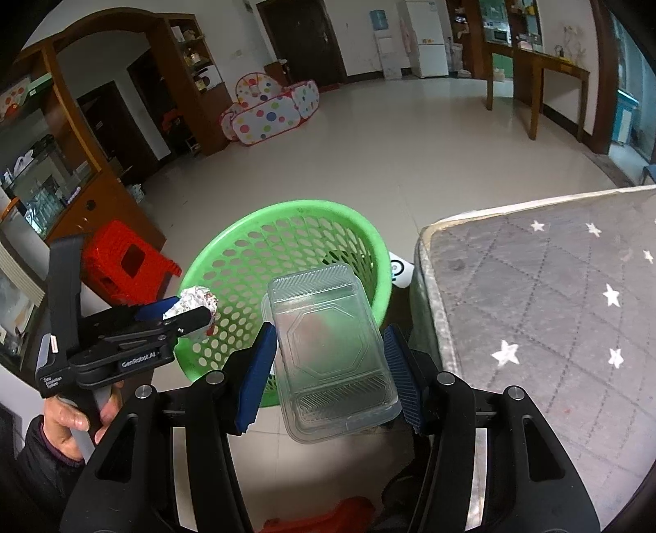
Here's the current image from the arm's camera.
In terms of depth, which comes first from the camera: the spot at pixel <202, 74> or the spot at pixel <504, 202>? Answer: spot at pixel <504, 202>
In terms of depth, which comes first from the camera: the spot at pixel <248, 141> or the spot at pixel <508, 248>? Answer: spot at pixel <508, 248>
In terms of depth, which comes first from the camera: the spot at pixel <324, 55> or the spot at pixel <431, 407>? Answer: spot at pixel <431, 407>
